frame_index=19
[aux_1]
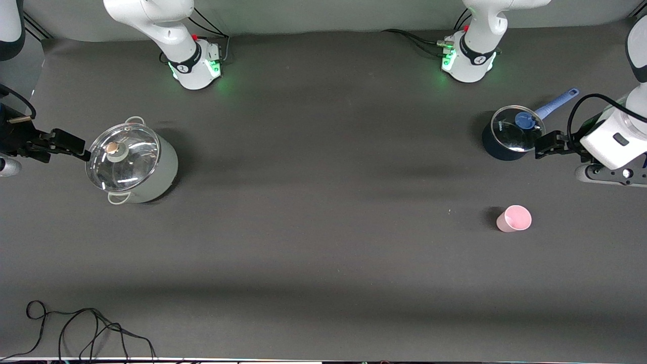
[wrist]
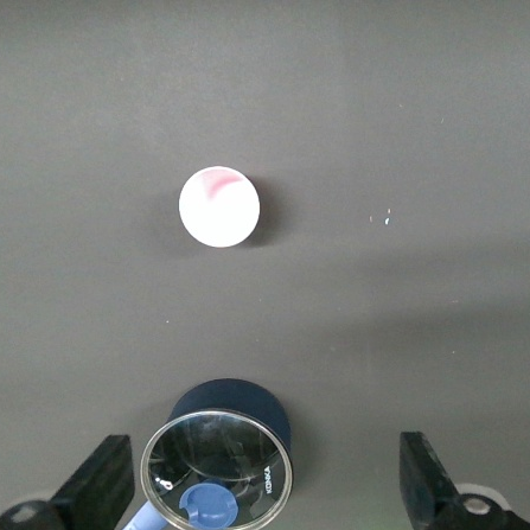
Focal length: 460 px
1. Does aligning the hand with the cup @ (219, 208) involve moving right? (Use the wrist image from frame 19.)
no
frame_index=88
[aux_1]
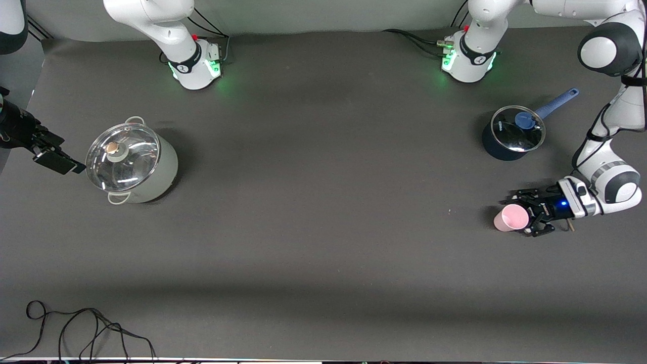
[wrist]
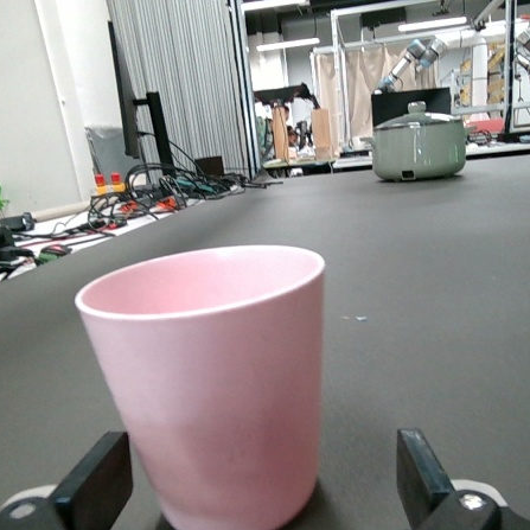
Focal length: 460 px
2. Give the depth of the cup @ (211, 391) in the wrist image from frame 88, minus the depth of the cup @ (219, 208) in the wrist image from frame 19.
-0.338 m
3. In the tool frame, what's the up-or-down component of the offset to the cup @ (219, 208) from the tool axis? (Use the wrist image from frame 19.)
up: 0.117 m
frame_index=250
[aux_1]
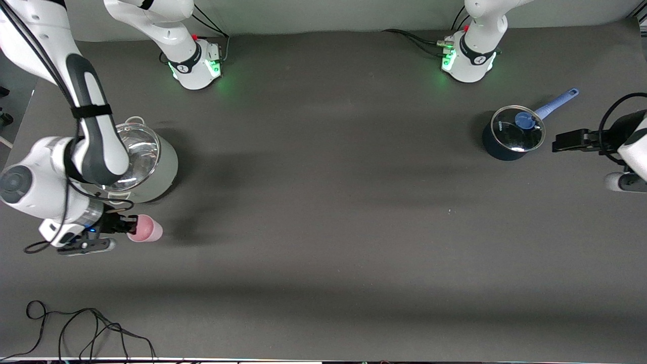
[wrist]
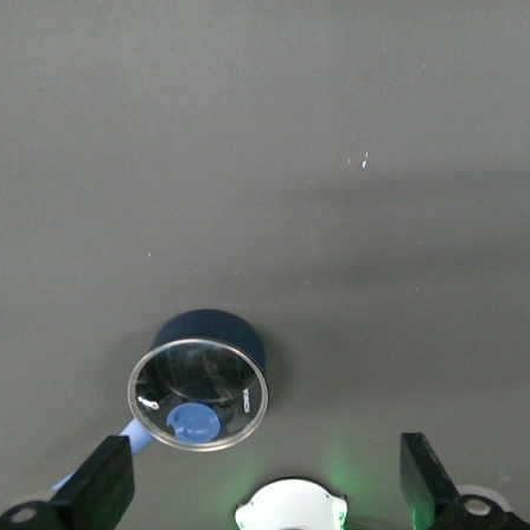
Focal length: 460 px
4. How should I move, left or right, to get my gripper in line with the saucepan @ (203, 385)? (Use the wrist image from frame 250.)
left
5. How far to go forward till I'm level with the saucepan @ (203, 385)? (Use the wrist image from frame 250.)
0.420 m
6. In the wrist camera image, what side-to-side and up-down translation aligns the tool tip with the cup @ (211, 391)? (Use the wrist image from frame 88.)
left: 0.011 m, up: 0.041 m
